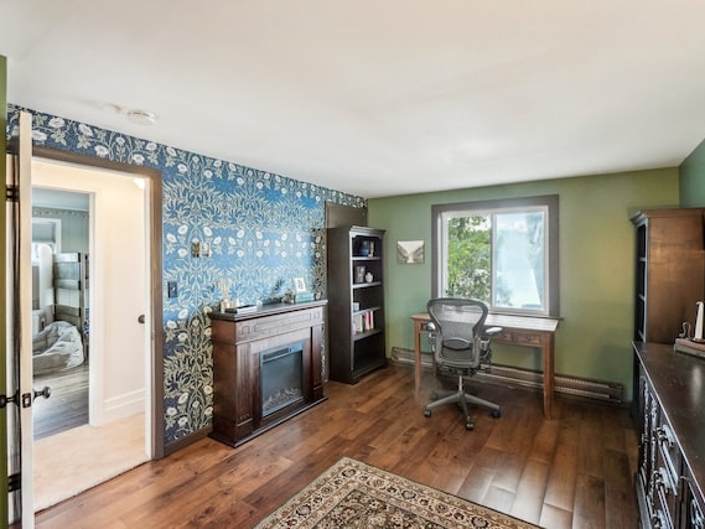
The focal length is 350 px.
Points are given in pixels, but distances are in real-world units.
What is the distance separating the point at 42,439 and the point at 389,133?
3.65m

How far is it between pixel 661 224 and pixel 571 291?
4.03 ft

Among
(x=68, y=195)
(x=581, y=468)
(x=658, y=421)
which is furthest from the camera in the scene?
(x=68, y=195)

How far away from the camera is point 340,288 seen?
414 cm

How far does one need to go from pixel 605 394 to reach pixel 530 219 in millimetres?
1919

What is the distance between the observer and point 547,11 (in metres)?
1.17

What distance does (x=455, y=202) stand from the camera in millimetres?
4273

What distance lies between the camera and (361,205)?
4.87 m

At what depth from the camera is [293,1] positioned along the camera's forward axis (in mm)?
1171

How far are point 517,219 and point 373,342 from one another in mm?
2392

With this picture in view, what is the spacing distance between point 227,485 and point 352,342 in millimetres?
2041

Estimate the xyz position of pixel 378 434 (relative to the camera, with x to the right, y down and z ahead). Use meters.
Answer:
(0.22, 1.41, 2.89)

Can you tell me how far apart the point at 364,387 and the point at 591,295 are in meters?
2.59

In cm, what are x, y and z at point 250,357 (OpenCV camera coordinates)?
(-83, 76, 292)

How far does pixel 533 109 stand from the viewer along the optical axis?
195 cm

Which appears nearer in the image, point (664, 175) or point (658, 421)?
point (658, 421)

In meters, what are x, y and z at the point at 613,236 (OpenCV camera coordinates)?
(2.60, -0.28, 3.34)

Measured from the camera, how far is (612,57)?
1.43m

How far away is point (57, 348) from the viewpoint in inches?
189

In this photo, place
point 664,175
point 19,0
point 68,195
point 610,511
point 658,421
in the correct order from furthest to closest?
point 68,195
point 664,175
point 610,511
point 658,421
point 19,0

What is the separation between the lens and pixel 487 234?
410cm

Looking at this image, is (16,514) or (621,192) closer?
(16,514)

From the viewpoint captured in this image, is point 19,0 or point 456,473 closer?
point 19,0
